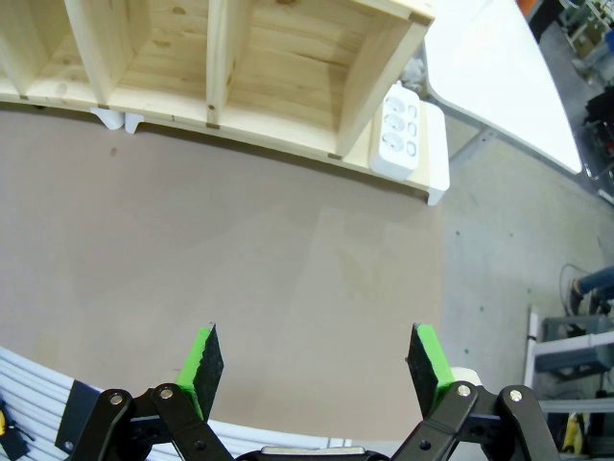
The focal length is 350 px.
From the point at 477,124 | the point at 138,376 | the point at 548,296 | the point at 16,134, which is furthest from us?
the point at 477,124

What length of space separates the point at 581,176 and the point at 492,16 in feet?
7.170

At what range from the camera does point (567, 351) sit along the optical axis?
1.363 metres

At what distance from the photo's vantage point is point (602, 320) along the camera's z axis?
1.339 metres

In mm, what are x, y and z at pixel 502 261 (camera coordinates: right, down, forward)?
(1116, 137, 1773)

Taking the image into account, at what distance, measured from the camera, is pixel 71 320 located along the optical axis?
0.406 metres

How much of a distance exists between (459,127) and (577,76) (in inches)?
127.17

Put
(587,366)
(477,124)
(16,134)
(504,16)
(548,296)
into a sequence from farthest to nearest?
1. (477,124)
2. (548,296)
3. (587,366)
4. (504,16)
5. (16,134)

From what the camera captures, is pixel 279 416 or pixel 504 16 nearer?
pixel 279 416

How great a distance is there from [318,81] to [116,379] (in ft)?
1.837

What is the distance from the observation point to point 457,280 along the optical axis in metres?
1.654

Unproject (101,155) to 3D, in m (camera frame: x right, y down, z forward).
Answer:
(-0.341, -0.136, 0.492)

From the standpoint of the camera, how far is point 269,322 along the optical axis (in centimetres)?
47.9

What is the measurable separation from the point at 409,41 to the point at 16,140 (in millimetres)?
655

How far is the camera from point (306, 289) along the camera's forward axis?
507mm

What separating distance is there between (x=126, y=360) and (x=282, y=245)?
285 millimetres

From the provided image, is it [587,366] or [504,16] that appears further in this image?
[587,366]

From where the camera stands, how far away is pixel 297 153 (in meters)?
0.524

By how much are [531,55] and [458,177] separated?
93.5cm

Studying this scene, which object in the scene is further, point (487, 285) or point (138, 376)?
point (487, 285)

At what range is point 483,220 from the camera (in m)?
1.831

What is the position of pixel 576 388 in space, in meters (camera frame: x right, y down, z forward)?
(1.755, 0.984, 1.617)

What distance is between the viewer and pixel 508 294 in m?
1.717
